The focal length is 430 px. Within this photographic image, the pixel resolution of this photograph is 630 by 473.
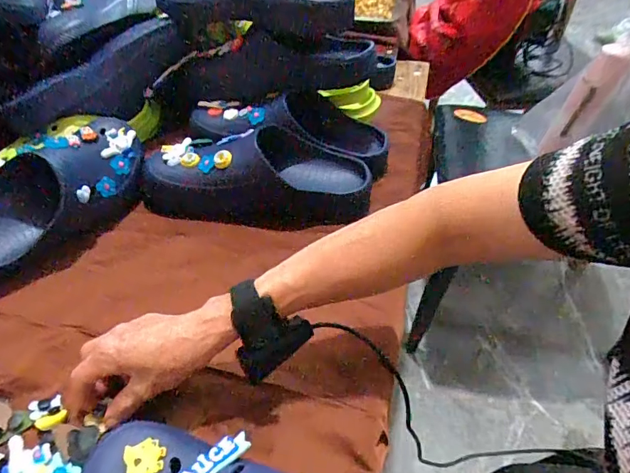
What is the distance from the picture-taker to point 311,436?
380 mm

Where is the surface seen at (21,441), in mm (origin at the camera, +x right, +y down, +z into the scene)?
(-247, 172, 352)

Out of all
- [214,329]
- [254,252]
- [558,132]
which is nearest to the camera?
[214,329]

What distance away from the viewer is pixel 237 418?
0.39m

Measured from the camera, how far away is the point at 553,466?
56.0 centimetres

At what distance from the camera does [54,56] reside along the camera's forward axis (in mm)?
582

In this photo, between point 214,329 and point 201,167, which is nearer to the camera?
point 214,329

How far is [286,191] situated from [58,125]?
0.34m

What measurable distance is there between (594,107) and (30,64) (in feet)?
3.18

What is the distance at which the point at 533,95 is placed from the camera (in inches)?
54.75

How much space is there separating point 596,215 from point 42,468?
1.419 ft

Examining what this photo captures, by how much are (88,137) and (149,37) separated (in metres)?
0.18

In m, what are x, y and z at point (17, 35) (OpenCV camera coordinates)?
(-0.401, -0.271, 0.547)

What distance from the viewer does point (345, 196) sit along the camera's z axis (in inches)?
22.05

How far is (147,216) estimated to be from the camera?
554 millimetres

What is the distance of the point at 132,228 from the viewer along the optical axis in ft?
1.78

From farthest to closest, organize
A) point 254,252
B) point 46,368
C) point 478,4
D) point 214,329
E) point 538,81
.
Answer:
point 538,81 > point 478,4 > point 254,252 > point 46,368 > point 214,329

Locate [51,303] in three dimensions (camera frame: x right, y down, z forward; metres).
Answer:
(-0.287, 0.073, 0.454)

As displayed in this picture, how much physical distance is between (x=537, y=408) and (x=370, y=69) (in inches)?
33.20

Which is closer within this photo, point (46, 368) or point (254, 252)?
point (46, 368)

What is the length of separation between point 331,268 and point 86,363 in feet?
0.72

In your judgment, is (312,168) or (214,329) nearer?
(214,329)

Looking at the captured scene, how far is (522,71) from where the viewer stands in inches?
52.69
